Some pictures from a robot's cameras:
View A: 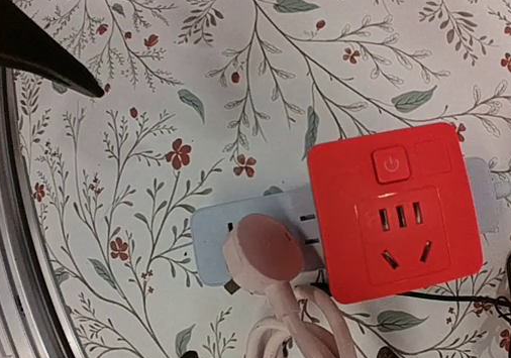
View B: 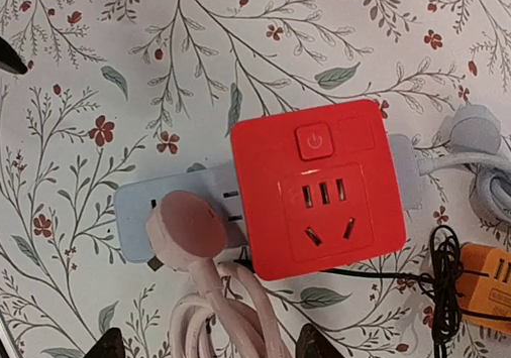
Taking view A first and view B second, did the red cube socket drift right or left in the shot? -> Left.
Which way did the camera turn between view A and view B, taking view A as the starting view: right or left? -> Right.
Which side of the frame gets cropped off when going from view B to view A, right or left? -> Right.
